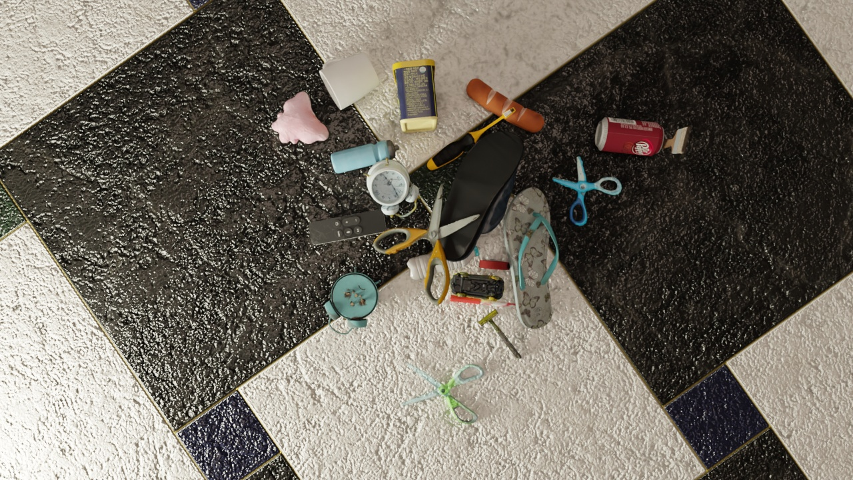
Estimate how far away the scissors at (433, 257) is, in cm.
112.8
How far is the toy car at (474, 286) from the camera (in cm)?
116.8
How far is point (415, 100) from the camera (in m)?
1.087
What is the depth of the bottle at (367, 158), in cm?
116.9
